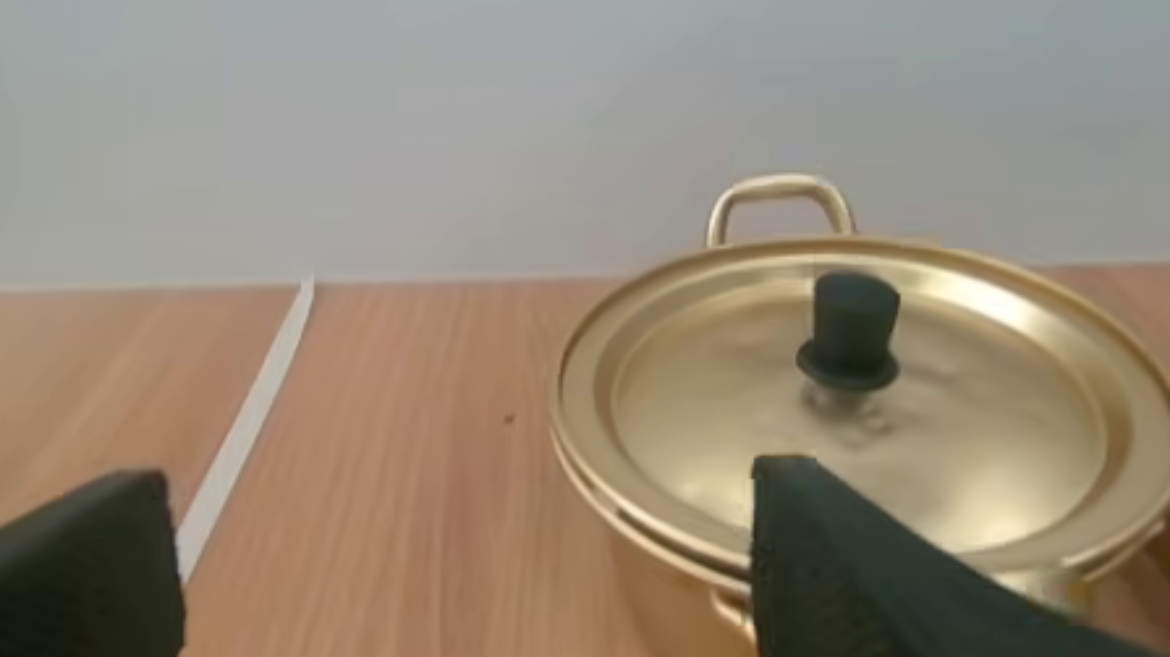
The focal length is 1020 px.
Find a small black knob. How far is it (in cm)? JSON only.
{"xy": [851, 328], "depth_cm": 27.3}
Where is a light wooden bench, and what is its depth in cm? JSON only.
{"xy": [409, 582], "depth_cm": 32.5}
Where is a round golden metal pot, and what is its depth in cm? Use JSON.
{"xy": [676, 616], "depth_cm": 26.3}
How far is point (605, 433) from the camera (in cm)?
27.8
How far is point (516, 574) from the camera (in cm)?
32.8
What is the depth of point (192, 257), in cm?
50.1
